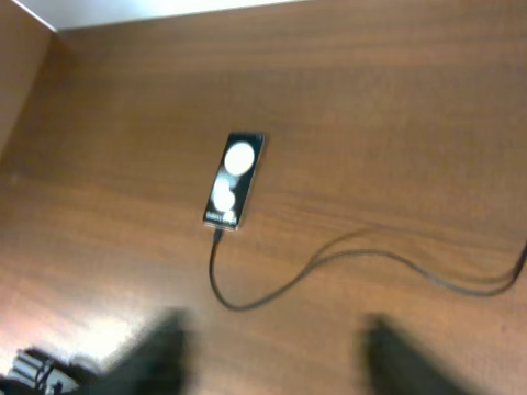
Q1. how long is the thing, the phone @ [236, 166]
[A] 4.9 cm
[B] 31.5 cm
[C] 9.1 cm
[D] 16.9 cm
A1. D

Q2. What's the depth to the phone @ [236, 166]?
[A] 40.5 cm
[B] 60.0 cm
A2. B

